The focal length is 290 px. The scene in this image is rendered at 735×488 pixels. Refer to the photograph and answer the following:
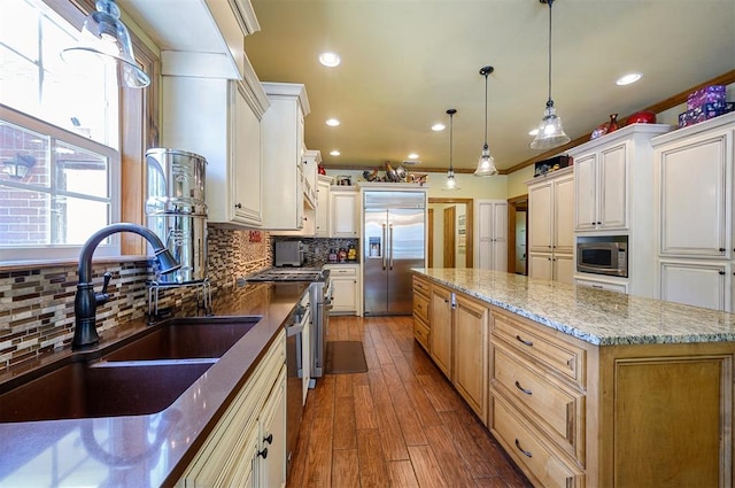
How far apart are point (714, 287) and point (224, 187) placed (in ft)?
11.8

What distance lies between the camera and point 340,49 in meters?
2.21

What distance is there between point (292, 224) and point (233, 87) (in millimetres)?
1037

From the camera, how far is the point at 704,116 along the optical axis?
2.41 meters

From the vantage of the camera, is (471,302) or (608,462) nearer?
(608,462)

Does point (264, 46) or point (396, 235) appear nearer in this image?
point (264, 46)

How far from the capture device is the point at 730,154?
219 cm

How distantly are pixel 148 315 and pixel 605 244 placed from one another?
387cm

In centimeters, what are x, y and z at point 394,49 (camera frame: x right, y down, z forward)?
(20, -147, 222)

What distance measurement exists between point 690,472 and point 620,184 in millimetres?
2633

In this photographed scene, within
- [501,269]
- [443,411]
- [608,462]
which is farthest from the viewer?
[501,269]

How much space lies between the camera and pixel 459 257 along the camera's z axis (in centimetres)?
625

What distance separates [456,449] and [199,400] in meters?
1.65

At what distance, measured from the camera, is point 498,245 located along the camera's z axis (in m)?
5.70

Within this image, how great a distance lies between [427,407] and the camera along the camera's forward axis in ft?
7.07

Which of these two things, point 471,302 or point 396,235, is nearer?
point 471,302

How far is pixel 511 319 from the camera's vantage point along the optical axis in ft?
5.10

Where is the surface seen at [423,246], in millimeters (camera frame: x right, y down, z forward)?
(915, 38, 4809)

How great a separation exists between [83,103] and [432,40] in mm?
2075

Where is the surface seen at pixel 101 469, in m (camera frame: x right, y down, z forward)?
(-0.39, 0.33, 0.43)

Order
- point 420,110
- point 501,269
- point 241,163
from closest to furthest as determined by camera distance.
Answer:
point 241,163
point 420,110
point 501,269

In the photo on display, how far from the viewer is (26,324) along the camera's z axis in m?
0.81

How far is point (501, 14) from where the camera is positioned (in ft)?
6.17
